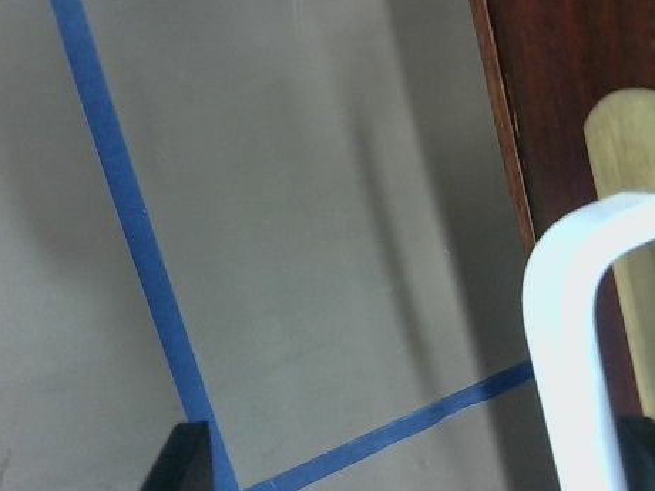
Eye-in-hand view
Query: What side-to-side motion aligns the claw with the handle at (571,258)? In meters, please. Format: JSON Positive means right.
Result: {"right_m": 0.032}
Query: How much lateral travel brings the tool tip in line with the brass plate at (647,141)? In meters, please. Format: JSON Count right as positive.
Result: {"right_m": 0.053}
